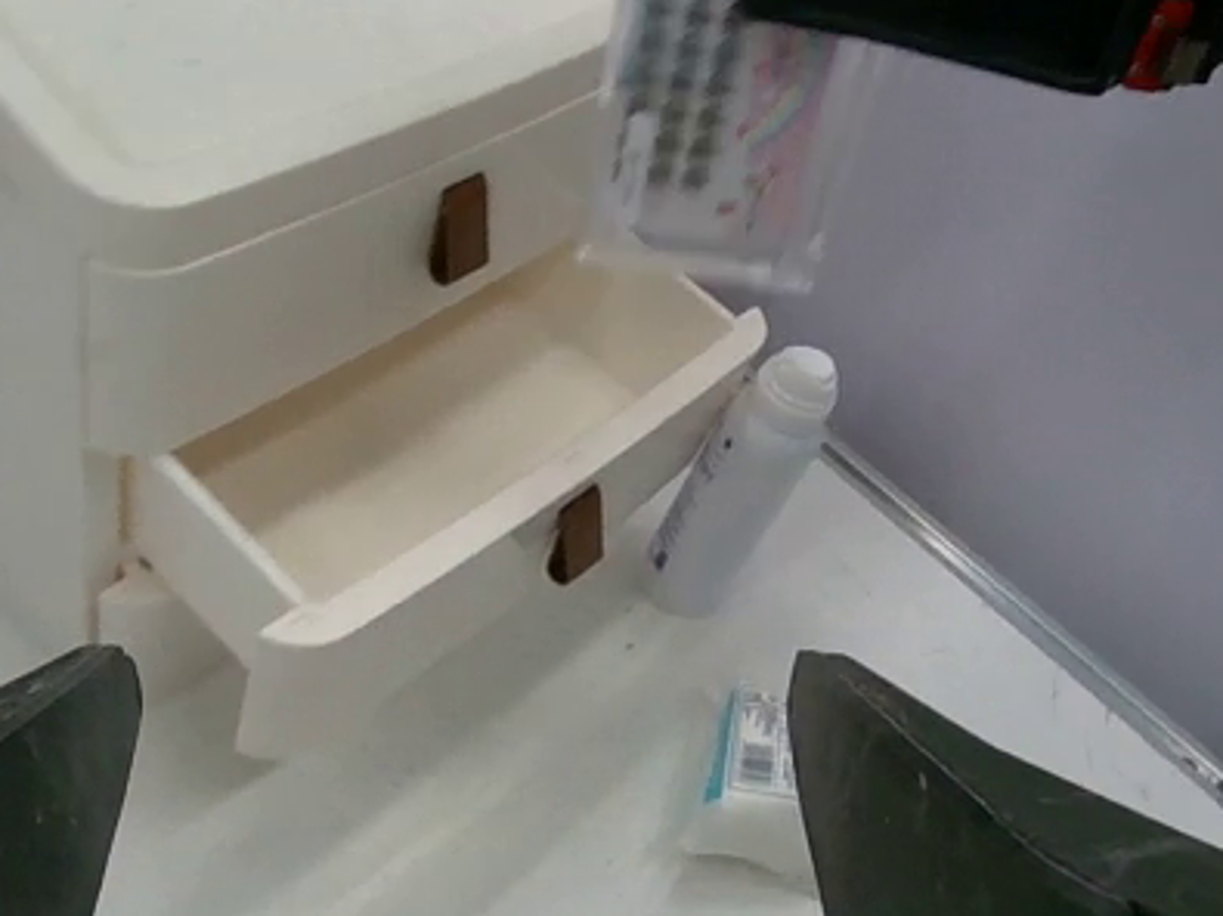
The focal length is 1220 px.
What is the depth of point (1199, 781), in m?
0.62
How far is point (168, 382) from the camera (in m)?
0.36
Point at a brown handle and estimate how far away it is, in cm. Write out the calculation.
Pixel: (456, 252)
Endpoints: (459, 184), (459, 280)
Span in the image = 280 - 184 = 96 px
Real span ~ 3.4 cm
Depth = focal length * real span / span in the image = 1220 * 3.4 / 96 = 43.2 cm
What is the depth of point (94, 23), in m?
0.36
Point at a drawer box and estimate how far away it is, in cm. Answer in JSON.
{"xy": [348, 530], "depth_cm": 46.5}
